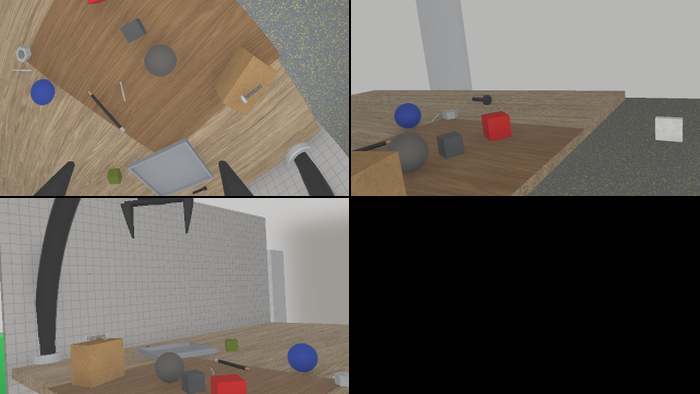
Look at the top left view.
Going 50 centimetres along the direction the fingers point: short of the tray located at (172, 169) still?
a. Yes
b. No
b.
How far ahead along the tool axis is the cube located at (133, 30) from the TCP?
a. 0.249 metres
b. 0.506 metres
a.
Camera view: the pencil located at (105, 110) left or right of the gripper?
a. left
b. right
a.
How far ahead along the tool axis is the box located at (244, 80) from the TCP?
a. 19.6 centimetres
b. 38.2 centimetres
a.
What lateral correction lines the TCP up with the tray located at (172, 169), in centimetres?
1.4 centimetres right
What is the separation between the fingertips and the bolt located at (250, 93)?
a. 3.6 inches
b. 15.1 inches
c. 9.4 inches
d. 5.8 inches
c.
